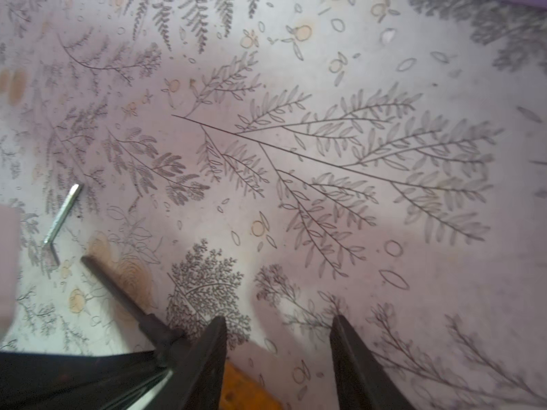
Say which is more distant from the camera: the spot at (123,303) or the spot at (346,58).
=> The spot at (123,303)
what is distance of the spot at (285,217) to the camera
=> Roughly 11.3 centimeters
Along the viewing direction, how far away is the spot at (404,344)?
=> Roughly 8.9 centimeters
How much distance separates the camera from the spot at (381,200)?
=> Roughly 9.6 centimeters
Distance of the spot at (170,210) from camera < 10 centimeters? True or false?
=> False
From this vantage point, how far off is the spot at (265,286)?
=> Roughly 11.4 centimeters
